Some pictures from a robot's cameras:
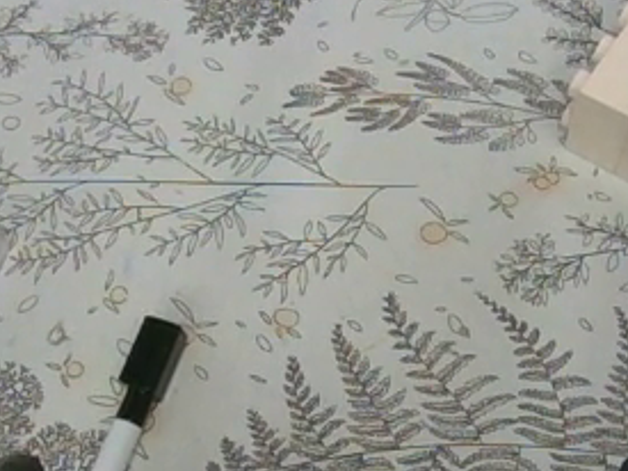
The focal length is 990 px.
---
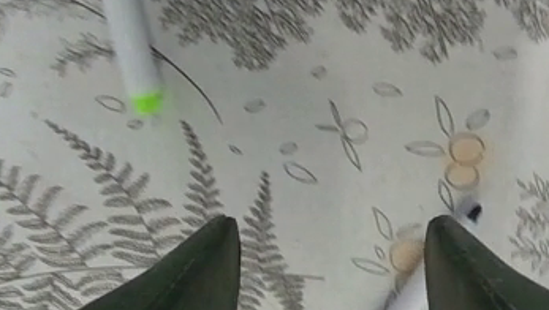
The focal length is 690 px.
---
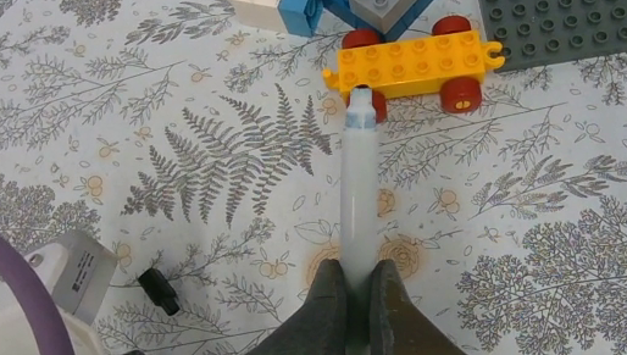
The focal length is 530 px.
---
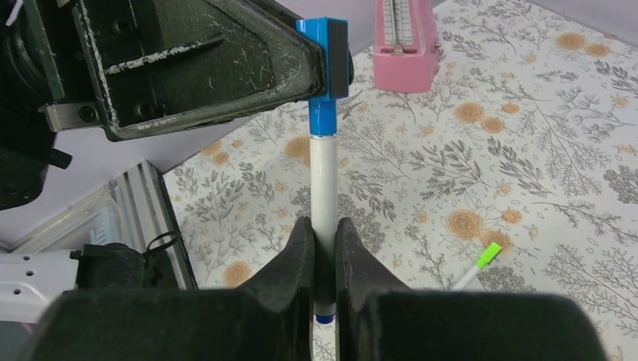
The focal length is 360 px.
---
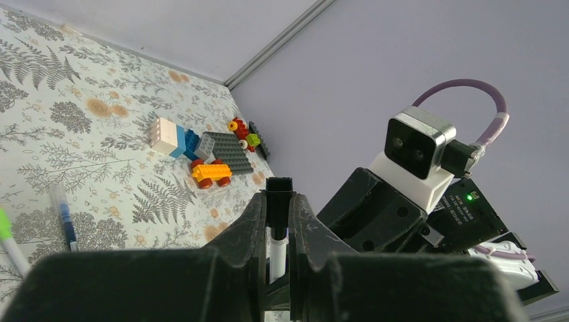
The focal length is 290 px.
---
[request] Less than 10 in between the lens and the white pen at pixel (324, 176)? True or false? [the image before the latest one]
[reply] True
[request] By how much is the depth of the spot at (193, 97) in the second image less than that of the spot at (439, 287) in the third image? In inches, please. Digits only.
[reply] 4.8
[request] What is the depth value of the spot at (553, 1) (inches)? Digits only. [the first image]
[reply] 14.5
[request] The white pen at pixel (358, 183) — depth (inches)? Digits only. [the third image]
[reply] 5.0
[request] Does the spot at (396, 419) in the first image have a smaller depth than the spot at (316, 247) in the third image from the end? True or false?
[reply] True
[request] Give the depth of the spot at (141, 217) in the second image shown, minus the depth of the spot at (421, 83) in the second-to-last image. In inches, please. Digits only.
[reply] -13.6
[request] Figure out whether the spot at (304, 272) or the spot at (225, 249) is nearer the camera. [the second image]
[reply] spot at (225, 249)
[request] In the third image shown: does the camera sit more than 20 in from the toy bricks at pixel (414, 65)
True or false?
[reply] False
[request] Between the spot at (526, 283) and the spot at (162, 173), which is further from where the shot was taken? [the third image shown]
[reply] spot at (162, 173)
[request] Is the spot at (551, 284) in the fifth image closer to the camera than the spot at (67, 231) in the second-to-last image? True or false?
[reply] True
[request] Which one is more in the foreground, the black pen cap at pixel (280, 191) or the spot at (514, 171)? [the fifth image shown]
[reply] black pen cap at pixel (280, 191)
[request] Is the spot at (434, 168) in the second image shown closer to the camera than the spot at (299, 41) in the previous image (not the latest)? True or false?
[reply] False
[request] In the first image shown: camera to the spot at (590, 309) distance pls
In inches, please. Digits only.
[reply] 12.2
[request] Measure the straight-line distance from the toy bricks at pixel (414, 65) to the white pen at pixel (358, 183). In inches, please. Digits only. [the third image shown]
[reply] 9.3
